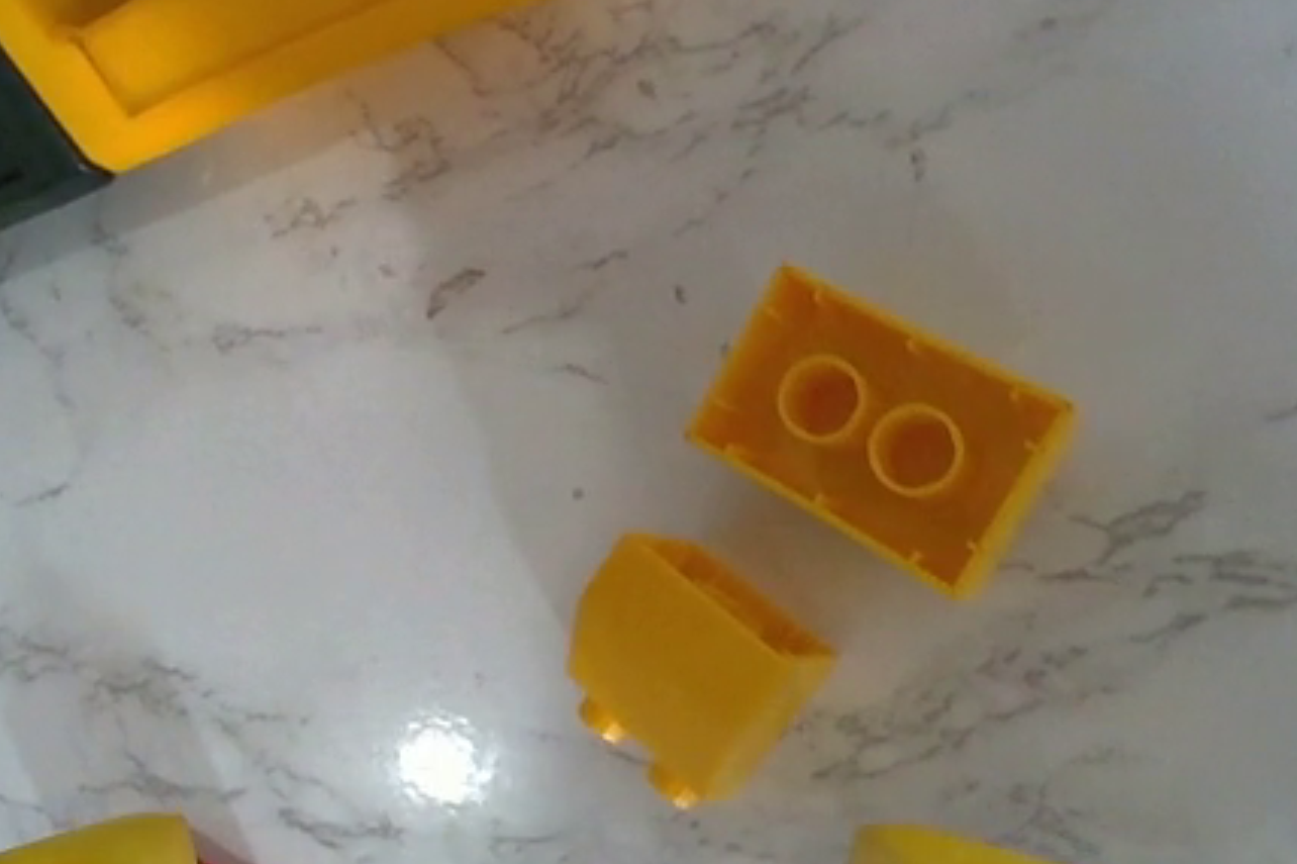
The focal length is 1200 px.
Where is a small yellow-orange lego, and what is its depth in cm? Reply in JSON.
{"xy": [895, 435], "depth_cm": 17.6}
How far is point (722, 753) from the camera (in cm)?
17.7
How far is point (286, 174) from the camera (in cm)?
26.6
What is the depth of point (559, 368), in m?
0.227
